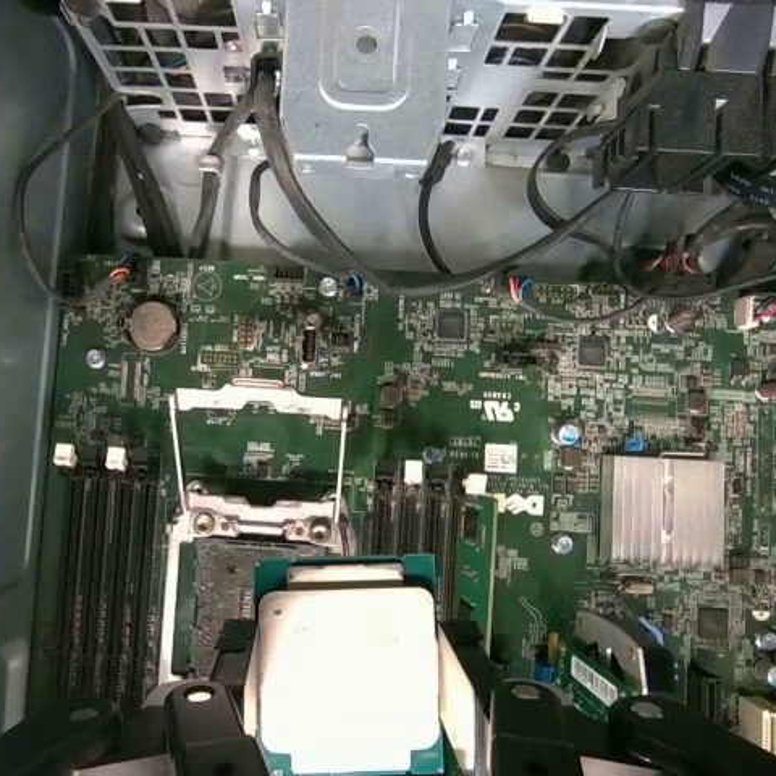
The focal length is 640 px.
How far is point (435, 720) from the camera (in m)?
0.154
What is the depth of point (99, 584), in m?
0.257
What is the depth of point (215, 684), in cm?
11.3
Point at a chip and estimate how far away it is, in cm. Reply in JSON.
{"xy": [590, 346], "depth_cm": 26.2}
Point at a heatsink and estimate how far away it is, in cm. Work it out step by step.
Position in the image: (662, 518)
Edge pixels: (602, 511), (723, 515)
Size in the image = √((723 − 602)² + (515 − 511)²) = 121 px
True size ≈ 4.5 cm
Distance from the camera = focal length × true size ÷ size in the image = 640 × 4.5 ÷ 121 = 23.8 cm
